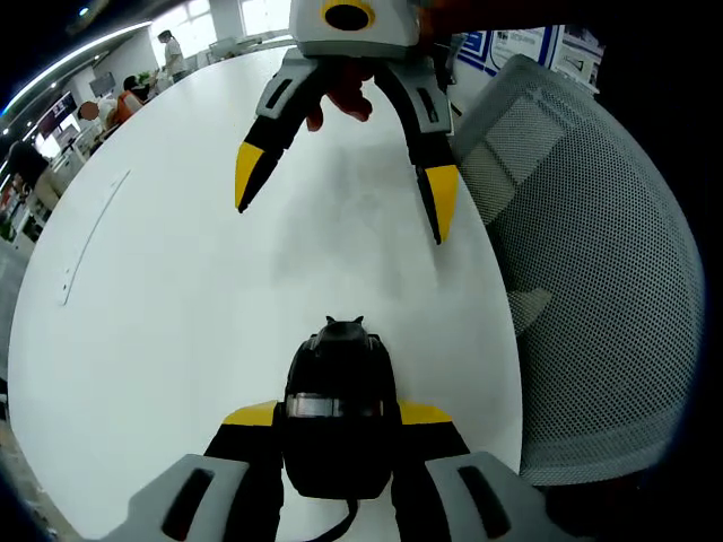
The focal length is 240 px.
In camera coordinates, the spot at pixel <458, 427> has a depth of 0.141m.
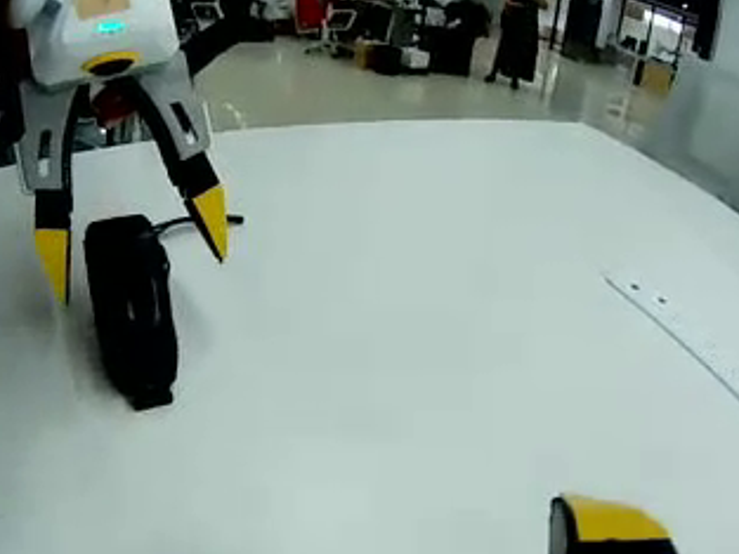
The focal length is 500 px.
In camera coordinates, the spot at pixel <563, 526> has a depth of 0.100m.
